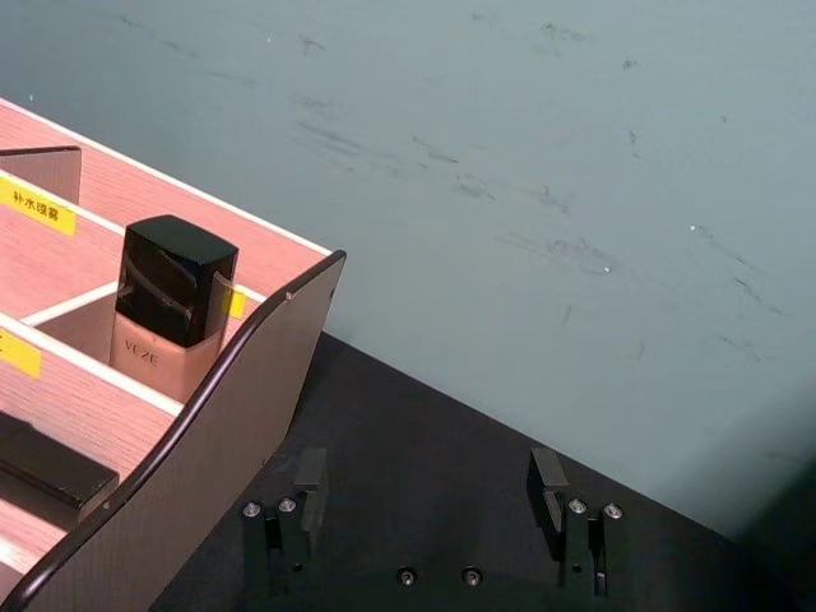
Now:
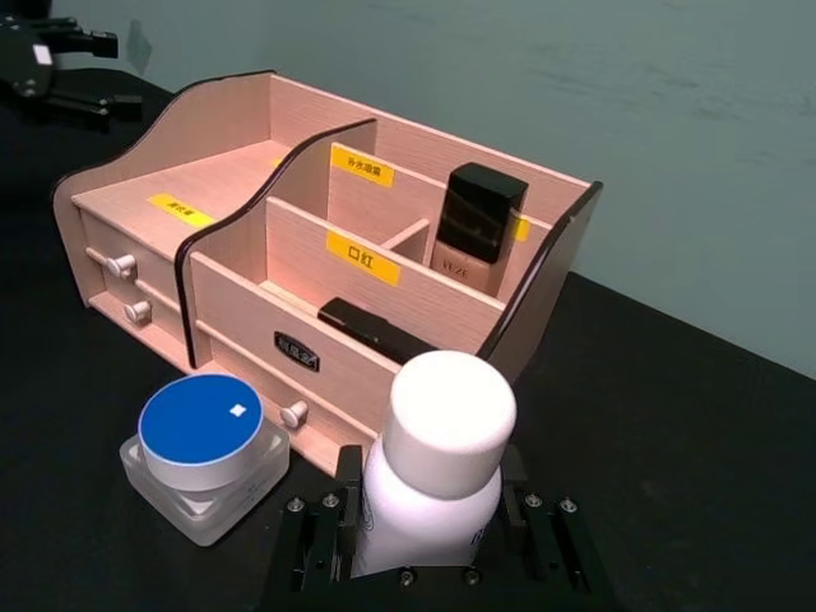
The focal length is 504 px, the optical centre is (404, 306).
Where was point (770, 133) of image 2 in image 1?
[520, 216]
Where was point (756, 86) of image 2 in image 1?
[506, 170]
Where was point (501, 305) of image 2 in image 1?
[177, 409]
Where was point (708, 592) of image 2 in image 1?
out of view
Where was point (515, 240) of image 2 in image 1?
[229, 316]
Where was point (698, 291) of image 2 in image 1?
[464, 366]
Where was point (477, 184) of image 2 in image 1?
[159, 244]
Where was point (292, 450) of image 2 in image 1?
out of view
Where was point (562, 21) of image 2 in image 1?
[331, 77]
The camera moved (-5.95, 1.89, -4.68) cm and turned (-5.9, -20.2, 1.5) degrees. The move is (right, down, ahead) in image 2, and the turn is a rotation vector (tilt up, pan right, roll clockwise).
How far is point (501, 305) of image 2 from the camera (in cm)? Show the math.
Match in image 1: (177, 409)
Lens distortion: small
Without the rotation = (177, 409) rotated by (5.9, 20.2, -1.5) degrees = (372, 352)
Disparity in x = 372 - 501 = -129 px
Pixels from centre = 372 - 404 = -32 px
Depth = (focal length * move right - pixels from centre * move ahead) / disparity = (504 * (-5.95) - (-32) * (-4.68)) / (-129) = (-2998.8 - 149.76) / (-129) = -3148.56 / (-129) = 24.4 cm
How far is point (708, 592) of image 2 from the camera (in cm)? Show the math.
Match in image 1: out of view, so can't triangulate
Depth ~ 25.1 cm
